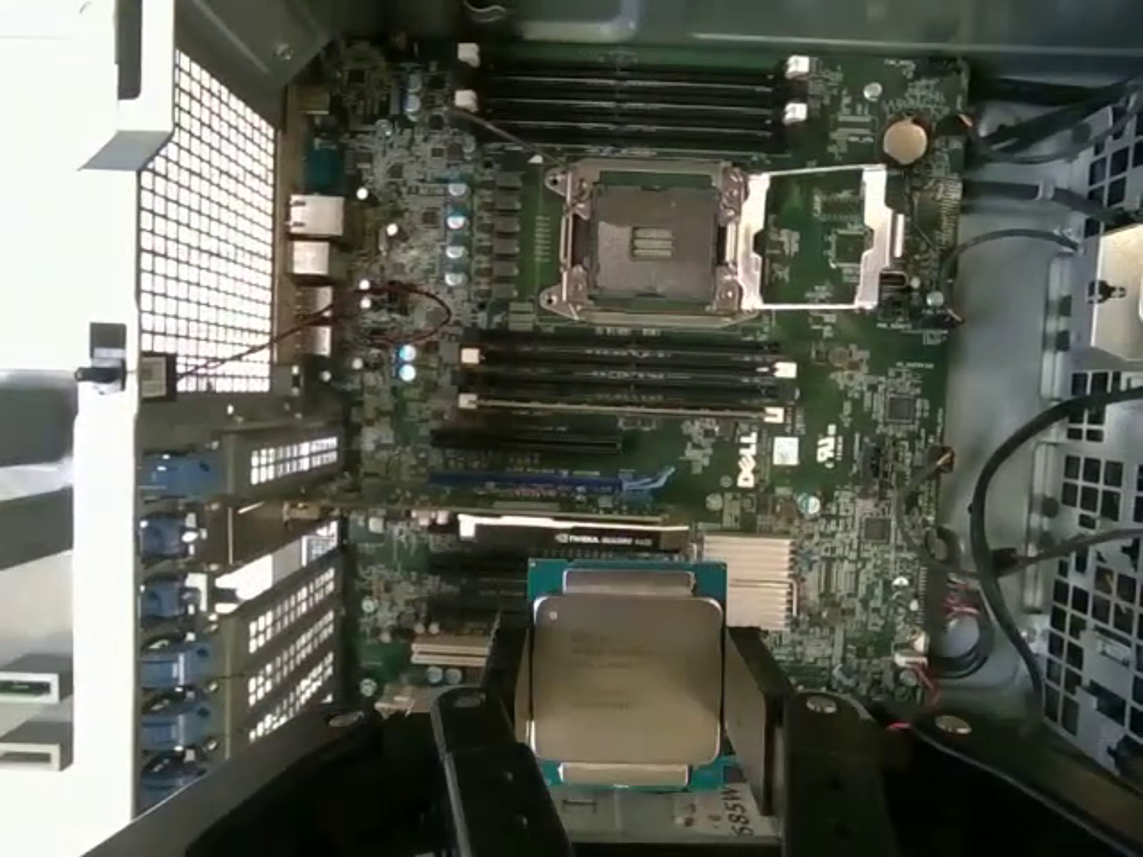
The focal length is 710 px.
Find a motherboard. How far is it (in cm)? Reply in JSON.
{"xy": [645, 329], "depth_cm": 33.3}
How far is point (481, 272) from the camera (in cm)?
33.2
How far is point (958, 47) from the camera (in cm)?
31.6
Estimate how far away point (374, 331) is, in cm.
33.3
